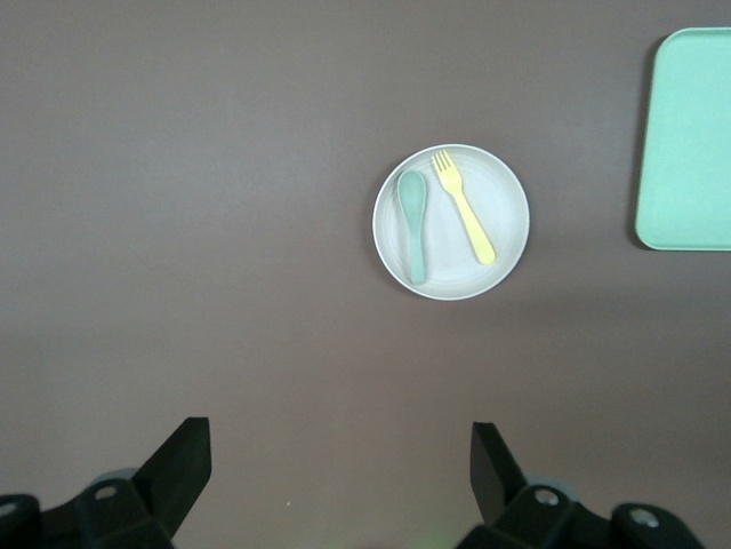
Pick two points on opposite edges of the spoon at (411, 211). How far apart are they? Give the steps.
Actual span ≈ 14.5 cm
Edges: (411, 170), (411, 281)
Apparent span = 281 − 170 = 111 px
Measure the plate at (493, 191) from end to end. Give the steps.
Actual span ≈ 20.2 cm
Edges: (450, 144), (450, 300)
Apparent span = 300 − 144 = 156 px
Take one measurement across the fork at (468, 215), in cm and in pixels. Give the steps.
Actual span ≈ 16.0 cm
Edges: (437, 152), (491, 262)
Apparent span = √((491 − 437)² + (262 − 152)²) = 123 px
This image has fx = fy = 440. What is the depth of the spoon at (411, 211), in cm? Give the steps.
Distance from the camera = focal length × actual span / apparent span = 440 × 14.5 / 111 = 57.5 cm
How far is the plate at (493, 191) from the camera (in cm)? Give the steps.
Distance from the camera = focal length × actual span / apparent span = 440 × 20.2 / 156 = 57.0 cm
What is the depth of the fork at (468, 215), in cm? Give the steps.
Distance from the camera = focal length × actual span / apparent span = 440 × 16.0 / 123 = 57.2 cm
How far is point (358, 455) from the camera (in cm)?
65.1
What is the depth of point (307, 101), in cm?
57.1
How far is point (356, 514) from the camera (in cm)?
66.7
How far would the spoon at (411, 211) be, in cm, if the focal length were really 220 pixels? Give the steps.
Distance from the camera = focal length × actual span / apparent span = 220 × 14.5 / 111 = 28.7 cm
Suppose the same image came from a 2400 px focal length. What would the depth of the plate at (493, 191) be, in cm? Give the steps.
Distance from the camera = focal length × actual span / apparent span = 2400 × 20.2 / 156 = 310.8 cm
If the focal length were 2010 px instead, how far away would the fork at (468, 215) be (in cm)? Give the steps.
Distance from the camera = focal length × actual span / apparent span = 2010 × 16.0 / 123 = 261.5 cm
